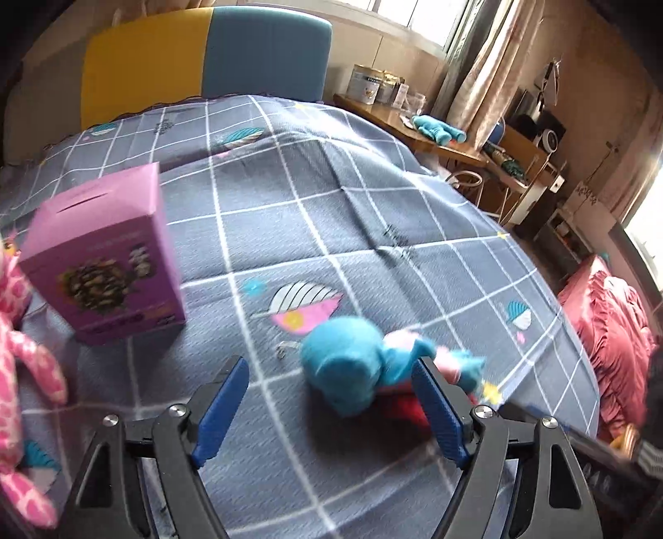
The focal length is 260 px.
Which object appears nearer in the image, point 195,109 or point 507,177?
point 195,109

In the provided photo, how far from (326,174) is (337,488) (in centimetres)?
35.9

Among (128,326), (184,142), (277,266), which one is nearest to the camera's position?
(128,326)

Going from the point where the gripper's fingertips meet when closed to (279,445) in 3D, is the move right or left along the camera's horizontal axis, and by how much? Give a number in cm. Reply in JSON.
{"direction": "left", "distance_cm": 3.5}

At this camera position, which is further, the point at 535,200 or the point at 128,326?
the point at 535,200

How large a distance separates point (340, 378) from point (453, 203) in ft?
1.473

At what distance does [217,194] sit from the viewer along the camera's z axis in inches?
11.70

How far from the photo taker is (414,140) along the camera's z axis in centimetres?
62.6

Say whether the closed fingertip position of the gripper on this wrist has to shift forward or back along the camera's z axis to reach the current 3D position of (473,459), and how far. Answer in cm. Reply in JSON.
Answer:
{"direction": "back", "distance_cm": 7.9}

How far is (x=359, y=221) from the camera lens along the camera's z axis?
31.1cm

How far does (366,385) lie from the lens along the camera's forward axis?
0.480ft

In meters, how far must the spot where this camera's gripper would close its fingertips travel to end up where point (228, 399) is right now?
0.058

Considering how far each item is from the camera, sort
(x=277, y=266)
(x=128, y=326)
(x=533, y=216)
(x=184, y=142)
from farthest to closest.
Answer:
(x=533, y=216)
(x=184, y=142)
(x=277, y=266)
(x=128, y=326)

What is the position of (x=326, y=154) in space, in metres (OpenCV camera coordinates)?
(-0.004, -0.200, 0.339)

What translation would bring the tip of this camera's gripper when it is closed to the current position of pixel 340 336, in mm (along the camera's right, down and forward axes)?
(7, -6, 24)

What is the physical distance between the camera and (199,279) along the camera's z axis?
217 millimetres

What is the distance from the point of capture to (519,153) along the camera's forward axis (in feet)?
4.125

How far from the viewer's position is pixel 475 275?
333 mm

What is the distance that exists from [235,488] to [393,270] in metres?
0.262

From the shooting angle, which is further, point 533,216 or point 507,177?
point 533,216

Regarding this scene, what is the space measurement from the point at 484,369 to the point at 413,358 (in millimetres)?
158

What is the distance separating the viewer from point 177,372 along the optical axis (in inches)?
6.45

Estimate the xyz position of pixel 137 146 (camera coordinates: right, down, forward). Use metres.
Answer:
(-0.351, -0.262, 0.312)

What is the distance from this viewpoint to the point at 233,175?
316 millimetres

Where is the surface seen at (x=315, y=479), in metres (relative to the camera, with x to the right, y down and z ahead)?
(-0.010, 0.135, 0.145)

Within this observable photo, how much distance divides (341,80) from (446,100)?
67.2cm

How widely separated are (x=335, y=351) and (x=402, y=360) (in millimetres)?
46
